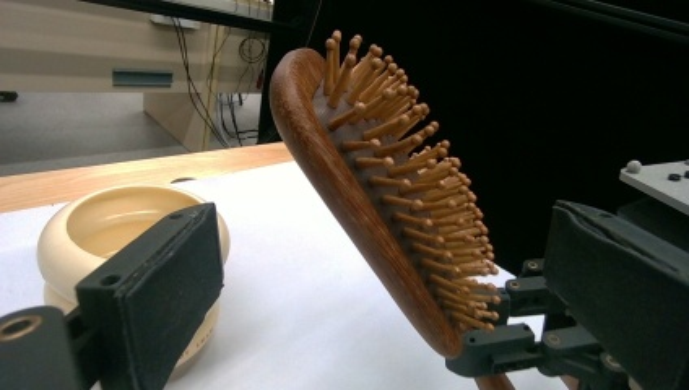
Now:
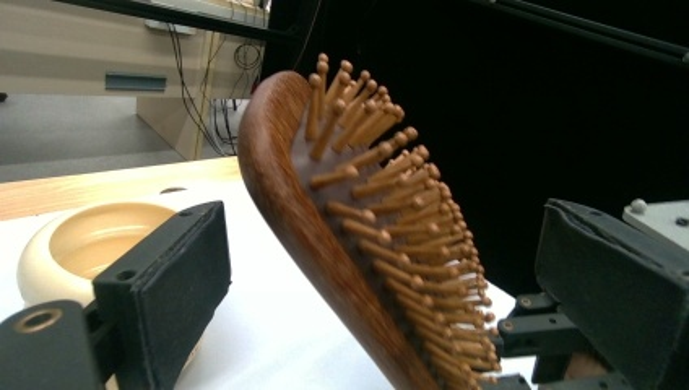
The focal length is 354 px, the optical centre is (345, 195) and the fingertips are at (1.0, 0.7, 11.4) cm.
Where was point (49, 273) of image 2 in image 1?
[68, 254]
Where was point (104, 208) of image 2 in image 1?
[118, 193]
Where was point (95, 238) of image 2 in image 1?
[110, 222]
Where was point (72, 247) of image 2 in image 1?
[89, 230]
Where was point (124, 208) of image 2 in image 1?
[137, 193]
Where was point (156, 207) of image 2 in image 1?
[170, 191]
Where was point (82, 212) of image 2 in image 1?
[97, 195]
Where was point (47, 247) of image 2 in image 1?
[65, 230]
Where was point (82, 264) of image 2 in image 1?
[100, 246]
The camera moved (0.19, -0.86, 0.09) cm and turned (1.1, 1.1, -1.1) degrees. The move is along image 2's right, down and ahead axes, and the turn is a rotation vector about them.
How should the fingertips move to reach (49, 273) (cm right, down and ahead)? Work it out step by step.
In image 1: (68, 254)
Lens distortion: small
Corrected for the turn = (68, 254) rotated by (-1.1, -1.1, 1.1) degrees = (55, 256)
Parallax in y = 256 − 273 = -17 px
Pixels from centre = 256 − 195 = 61 px
Depth = (focal length × move down − pixels from centre × move ahead) ÷ parallax = (354 × (-0.86) − 61 × 0.09) ÷ (-17) = (-304.44 − 5.49) ÷ (-17) = -309.93 ÷ (-17) = 18.2 cm
Right of the camera ≈ -15.4 cm
Down from the camera ≈ 4.1 cm
From the fingertips = (right, down, depth) − fingertips = (-15.4, 4.1, 18.2) − (1.0, 0.7, 11.4) = (-16.4, 3.4, 6.8) cm
Would closing now pinch that exact spot? no
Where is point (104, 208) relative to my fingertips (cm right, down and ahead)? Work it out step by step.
In image 1: (118, 193)
Lens distortion: small
Corrected for the turn = (118, 193) rotated by (-1.1, -1.1, 1.1) degrees = (108, 195)
Parallax in y = 195 − 208 = -13 px
Pixels from centre = 195 − 195 = 0 px
Depth = (focal length × move down − pixels from centre × move ahead) ÷ parallax = (354 × (-0.86) − 0 × 0.09) ÷ (-13) = (-304.44 − 0) ÷ (-13) = -304.44 ÷ (-13) = 23.4 cm
Right of the camera ≈ -16.1 cm
Down from the camera ≈ 0.9 cm
From the fingertips = (right, down, depth) − fingertips = (-16.1, 0.9, 23.4) − (1.0, 0.7, 11.4) = (-17.1, 0.2, 12.0) cm
Would closing now pinch that exact spot? no
